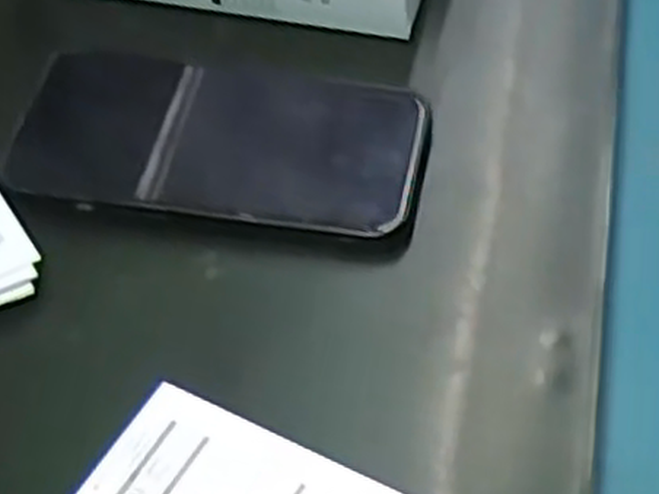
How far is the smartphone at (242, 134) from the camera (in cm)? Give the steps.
Edges: (22, 120), (422, 169)
Real size across the line of sight ≈ 15.0 cm
Size in pixels = √((422 − 22)² + (169 − 120)²) = 403 px
Focal length ≈ 970 px
Distance from the camera = focal length × real size ÷ size in pixels = 970 × 15.0 ÷ 403 = 36.1 cm
